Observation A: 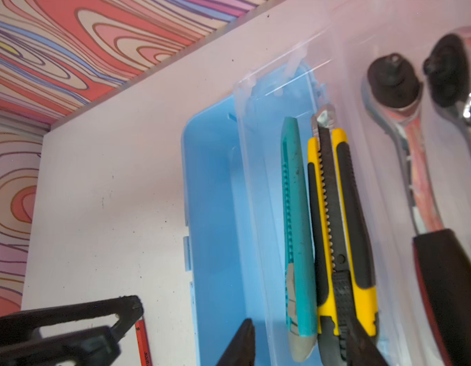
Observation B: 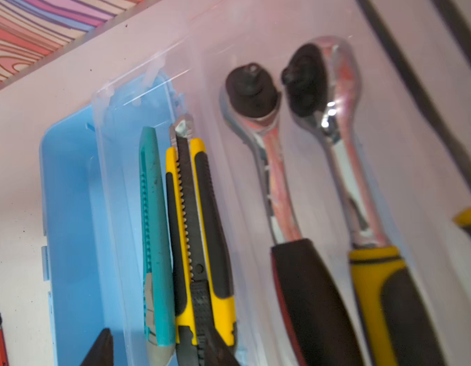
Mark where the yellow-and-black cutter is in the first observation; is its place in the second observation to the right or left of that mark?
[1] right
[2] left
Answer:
2
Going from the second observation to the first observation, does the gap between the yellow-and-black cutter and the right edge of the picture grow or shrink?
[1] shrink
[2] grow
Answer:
1
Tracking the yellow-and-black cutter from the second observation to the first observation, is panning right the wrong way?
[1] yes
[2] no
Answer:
2
